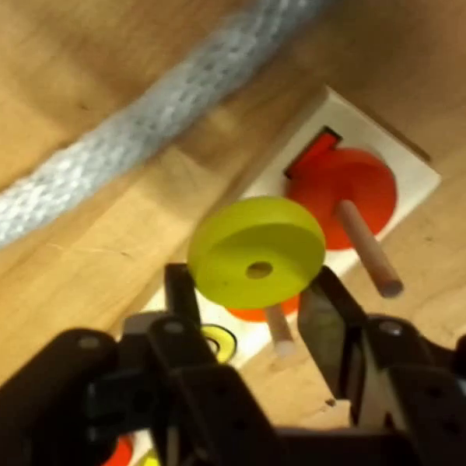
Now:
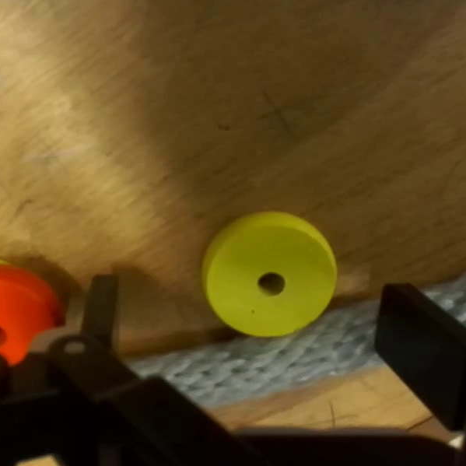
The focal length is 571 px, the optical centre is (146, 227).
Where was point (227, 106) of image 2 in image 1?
out of view
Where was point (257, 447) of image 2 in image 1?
on the gripper
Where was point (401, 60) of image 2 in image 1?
out of view
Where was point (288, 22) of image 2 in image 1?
out of view
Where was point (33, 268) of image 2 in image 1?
out of view
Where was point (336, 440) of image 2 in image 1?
on the gripper
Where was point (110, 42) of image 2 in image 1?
out of view
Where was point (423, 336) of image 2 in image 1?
on the gripper
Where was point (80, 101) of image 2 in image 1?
out of view
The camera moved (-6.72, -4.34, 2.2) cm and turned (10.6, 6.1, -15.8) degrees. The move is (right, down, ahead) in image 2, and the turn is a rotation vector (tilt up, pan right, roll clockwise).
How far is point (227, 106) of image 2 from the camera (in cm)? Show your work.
Match in image 1: out of view, so can't triangulate
Depth by eye: about 15.0 cm
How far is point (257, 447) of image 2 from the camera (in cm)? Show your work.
Match in image 1: it moves with the camera, so can't triangulate
Depth by eye: about 9.1 cm
